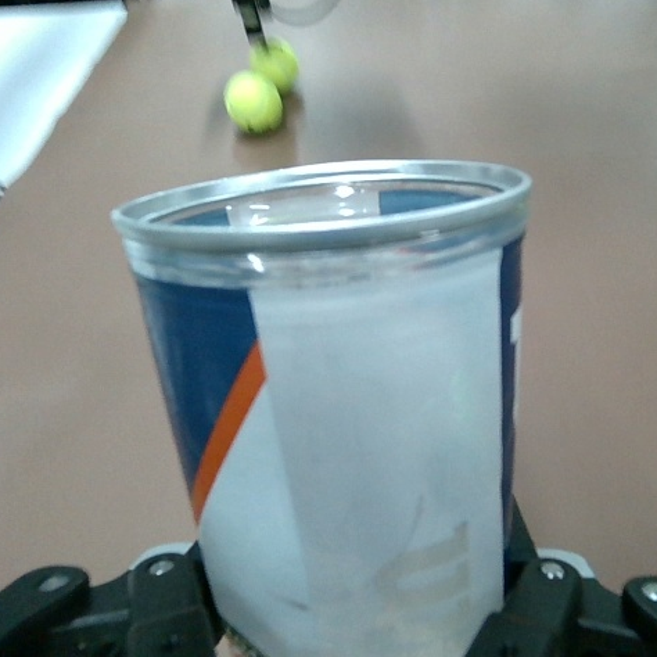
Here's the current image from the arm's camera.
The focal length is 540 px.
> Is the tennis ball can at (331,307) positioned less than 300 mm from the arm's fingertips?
Yes
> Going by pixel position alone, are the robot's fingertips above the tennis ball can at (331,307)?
No
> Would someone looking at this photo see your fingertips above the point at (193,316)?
No
